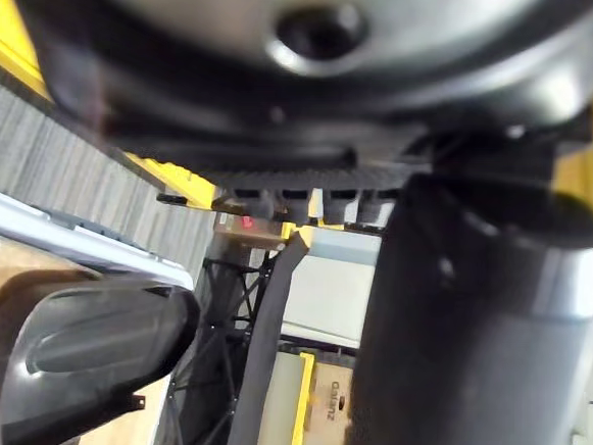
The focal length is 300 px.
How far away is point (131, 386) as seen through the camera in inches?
15.07

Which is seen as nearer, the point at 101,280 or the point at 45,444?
the point at 45,444

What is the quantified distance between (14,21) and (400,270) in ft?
2.511

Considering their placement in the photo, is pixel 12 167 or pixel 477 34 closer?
pixel 477 34

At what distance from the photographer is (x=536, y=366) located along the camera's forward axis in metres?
0.037

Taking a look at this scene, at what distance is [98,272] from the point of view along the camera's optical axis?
0.367 m

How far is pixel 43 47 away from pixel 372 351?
64 millimetres

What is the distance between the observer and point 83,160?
0.985 metres

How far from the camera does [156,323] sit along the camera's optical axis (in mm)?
420

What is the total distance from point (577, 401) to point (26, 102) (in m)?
1.084

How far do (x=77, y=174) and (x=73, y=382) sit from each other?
33.03 inches

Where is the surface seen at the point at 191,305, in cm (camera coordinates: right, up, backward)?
(-16.8, -13.6, -50.3)

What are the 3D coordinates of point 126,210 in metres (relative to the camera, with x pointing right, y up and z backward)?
(-0.610, 0.036, -1.174)

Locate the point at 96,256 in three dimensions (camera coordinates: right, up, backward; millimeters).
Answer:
(-229, -41, -373)

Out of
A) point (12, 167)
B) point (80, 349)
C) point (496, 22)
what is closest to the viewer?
point (496, 22)

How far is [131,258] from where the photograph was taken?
427 millimetres

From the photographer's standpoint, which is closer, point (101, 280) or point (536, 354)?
point (536, 354)

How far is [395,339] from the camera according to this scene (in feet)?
0.147

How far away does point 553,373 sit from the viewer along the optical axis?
0.037 meters

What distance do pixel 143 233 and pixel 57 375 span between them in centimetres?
106.6

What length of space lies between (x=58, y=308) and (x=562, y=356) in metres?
0.354

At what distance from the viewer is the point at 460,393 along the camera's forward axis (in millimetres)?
38

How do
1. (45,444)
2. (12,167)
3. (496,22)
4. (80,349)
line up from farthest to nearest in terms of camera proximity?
1. (12,167)
2. (80,349)
3. (45,444)
4. (496,22)
